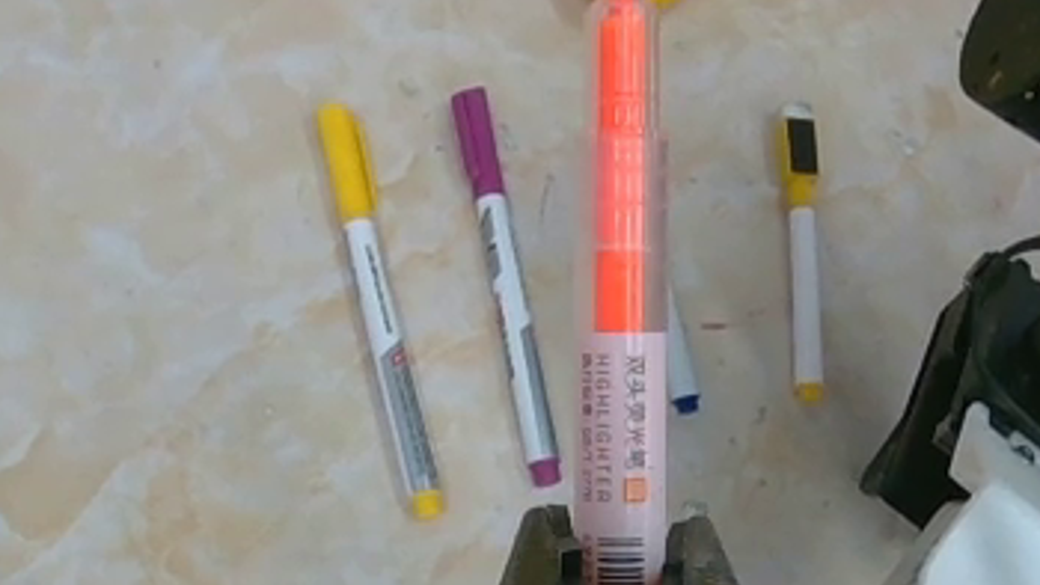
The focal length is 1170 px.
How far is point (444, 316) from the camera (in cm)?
38.5
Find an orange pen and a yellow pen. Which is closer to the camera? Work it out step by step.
Orange pen: pixel (625, 292), depth ≈ 11.8 cm
Yellow pen: pixel (349, 164), depth ≈ 38.0 cm
Compare the depths: 11.8 < 38.0
Closer: orange pen
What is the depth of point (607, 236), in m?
0.12
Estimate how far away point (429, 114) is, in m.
0.40
